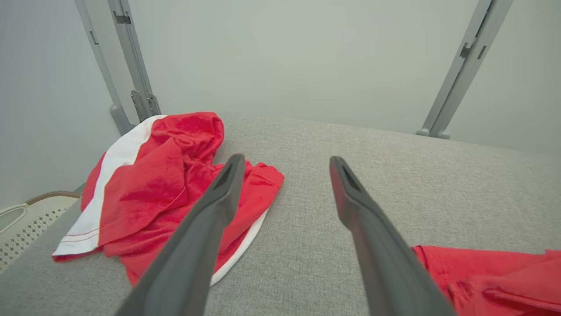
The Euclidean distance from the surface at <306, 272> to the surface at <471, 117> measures 740 mm.
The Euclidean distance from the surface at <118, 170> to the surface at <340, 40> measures 584 mm.
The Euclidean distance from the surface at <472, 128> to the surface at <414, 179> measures 569 mm.
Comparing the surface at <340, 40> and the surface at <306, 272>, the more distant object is the surface at <340, 40>.
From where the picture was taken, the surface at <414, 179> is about 274 mm away.
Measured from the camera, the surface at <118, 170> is 214 mm away.
